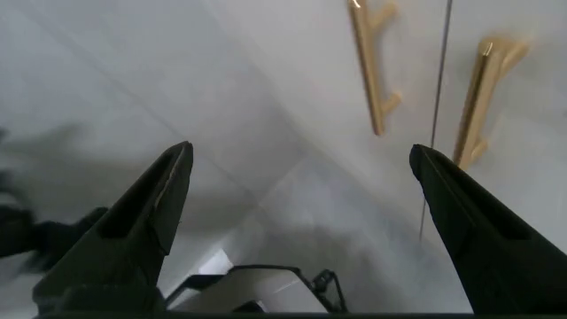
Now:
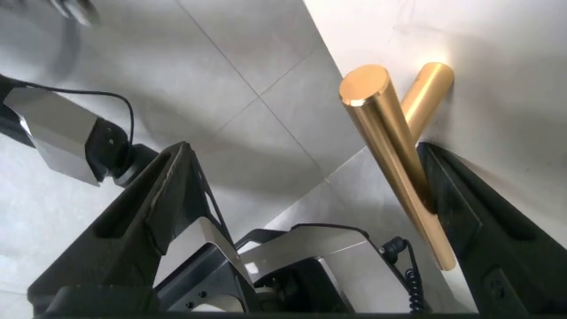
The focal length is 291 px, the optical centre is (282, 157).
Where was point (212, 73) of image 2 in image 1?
[131, 132]
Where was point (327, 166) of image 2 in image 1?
[256, 194]
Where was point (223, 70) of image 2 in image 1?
[143, 128]
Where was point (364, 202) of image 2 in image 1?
[294, 223]
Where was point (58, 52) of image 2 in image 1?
out of view
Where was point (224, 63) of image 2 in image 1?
[143, 121]
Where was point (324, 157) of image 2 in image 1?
[253, 187]
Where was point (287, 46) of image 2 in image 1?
[205, 98]
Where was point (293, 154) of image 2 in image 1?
[223, 190]
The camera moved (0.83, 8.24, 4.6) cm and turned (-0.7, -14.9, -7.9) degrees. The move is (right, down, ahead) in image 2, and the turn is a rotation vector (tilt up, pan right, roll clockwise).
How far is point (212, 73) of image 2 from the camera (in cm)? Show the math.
Same point in image 1: (131, 132)
Lens distortion: small
Corrected for the turn = (131, 132) rotated by (0.7, 14.9, 7.9) degrees = (222, 117)
Disparity in y = 117 − 73 = 44 px
Pixels from centre = 117 − 157 = -40 px
Depth = (focal length × move down − pixels from centre × move ahead) / disparity = (291 × 8.24 − (-40) × 4.6) / 44 = (2397.84 − (-184)) / 44 = 2581.84 / 44 = 58.7 cm
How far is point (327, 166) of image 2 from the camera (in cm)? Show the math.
Same point in image 1: (256, 194)
Lens distortion: small
Corrected for the turn = (256, 194) rotated by (0.7, 14.9, 7.9) degrees = (327, 192)
Disparity in y = 192 − 166 = 26 px
Pixels from centre = 192 − 157 = 35 px
Depth = (focal length × move down − pixels from centre × move ahead) / disparity = (291 × 8.24 − 35 × 4.6) / 26 = (2397.84 − 161) / 26 = 2236.84 / 26 = 86.0 cm
